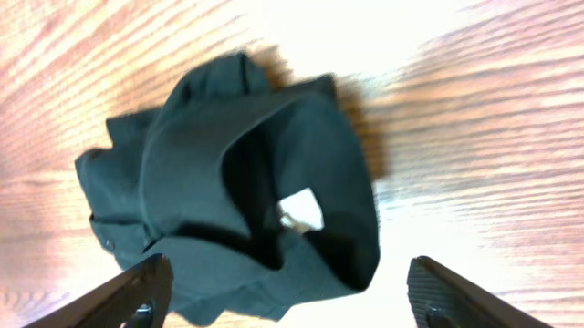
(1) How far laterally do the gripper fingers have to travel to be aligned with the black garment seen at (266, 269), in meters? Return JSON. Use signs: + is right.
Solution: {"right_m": -0.014}
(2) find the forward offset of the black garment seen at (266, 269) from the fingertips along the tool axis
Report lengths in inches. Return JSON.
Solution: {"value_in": 2.5}
